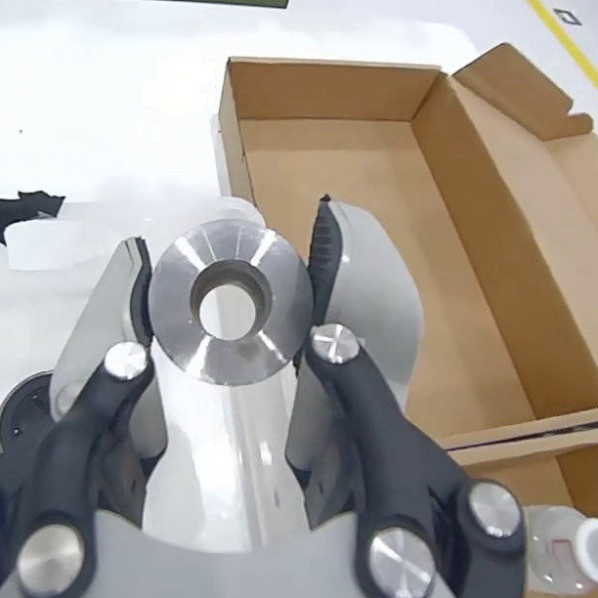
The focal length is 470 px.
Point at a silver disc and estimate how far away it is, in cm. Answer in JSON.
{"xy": [243, 254], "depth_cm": 11.3}
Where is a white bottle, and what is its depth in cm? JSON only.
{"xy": [573, 551], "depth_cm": 19.4}
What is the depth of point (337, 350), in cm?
8.9
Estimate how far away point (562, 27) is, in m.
2.080
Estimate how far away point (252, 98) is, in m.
0.432
